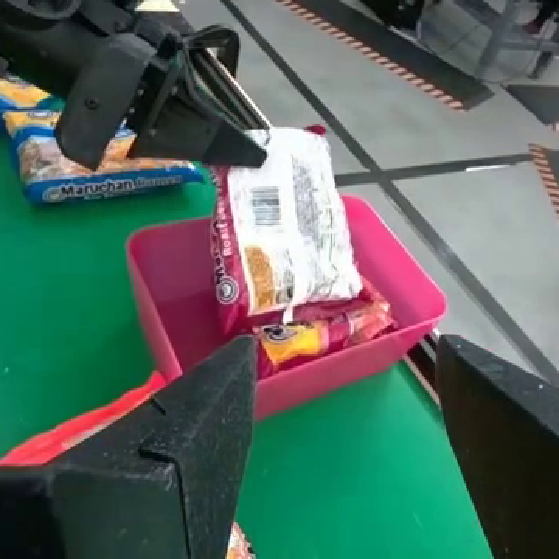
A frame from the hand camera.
How far apart sideways are the gripper tips and the red-and-white Maruchan packet @ 291,233, and in what direction (cm)? Round it. Say it as you would aloud.

two centimetres left

Estimate the vertical offset, in the gripper frame, from the end-effector axis to the pink tray @ 339,370. Report lengths in cm. Round it. Say it as you would aloud.

eleven centimetres down

Quick check: fingertips to the pink tray @ 339,370, along the approach axis, how far (cm)? Round it. Say it as you would aloud.

eighteen centimetres

